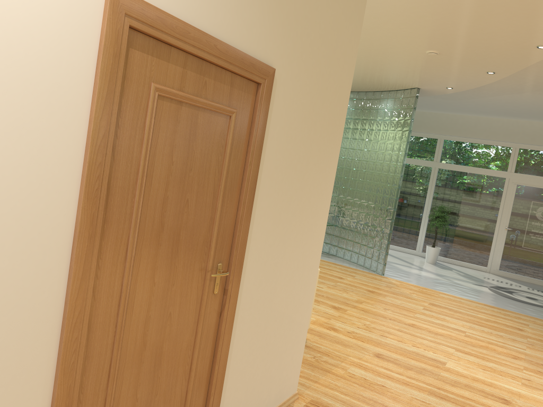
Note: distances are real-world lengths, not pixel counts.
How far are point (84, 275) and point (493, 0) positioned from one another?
13.4 ft

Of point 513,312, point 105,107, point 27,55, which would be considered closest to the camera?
point 27,55

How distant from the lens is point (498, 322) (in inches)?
257

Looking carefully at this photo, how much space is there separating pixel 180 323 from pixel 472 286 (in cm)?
794

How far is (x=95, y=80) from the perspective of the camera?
58.4 inches

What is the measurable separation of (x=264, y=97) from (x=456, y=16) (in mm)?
3185

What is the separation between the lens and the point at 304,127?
276 cm

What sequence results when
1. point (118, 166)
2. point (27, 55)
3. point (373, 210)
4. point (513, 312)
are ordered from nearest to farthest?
point (27, 55) → point (118, 166) → point (513, 312) → point (373, 210)

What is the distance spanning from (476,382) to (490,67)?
400 centimetres

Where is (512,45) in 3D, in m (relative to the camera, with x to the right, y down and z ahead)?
(2.62, -1.72, 5.12)

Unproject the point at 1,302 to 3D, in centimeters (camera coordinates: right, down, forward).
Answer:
(-78, 29, 136)

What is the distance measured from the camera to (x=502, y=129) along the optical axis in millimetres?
10599

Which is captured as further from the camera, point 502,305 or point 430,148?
point 430,148

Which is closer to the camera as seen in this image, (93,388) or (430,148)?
(93,388)

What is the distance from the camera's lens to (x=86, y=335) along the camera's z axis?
167 cm

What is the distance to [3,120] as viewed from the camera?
4.17 ft

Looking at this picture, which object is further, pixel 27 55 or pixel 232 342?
pixel 232 342

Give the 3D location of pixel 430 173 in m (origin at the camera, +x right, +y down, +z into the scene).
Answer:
(3.89, -0.75, 11.51)

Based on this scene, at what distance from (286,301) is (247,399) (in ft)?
2.03

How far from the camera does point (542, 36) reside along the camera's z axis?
4.72 meters

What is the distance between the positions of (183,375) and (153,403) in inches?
7.6

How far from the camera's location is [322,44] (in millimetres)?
2759

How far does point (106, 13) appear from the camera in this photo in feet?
4.80
